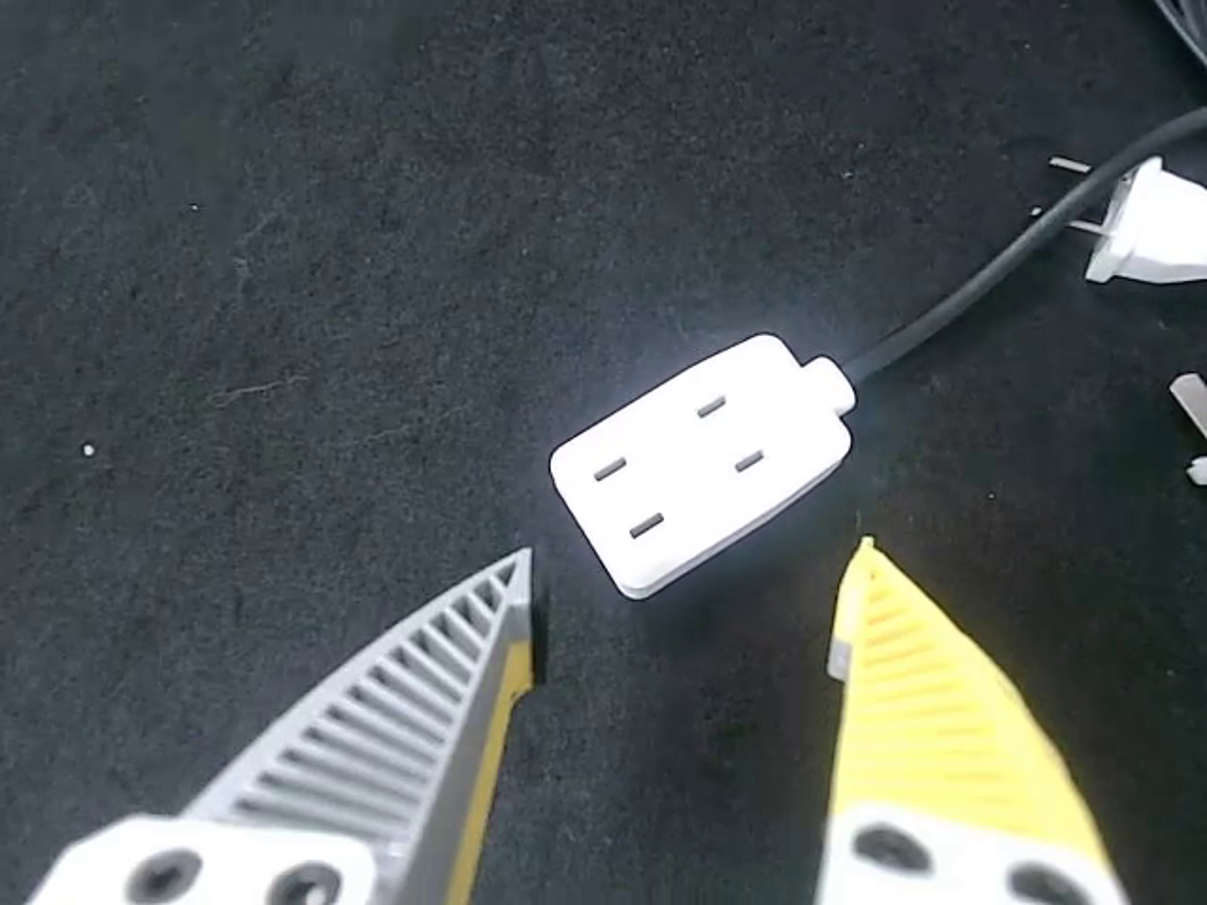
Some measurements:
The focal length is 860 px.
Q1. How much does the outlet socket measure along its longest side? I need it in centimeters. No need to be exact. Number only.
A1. 5

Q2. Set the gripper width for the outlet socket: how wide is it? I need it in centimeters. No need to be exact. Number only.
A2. 3

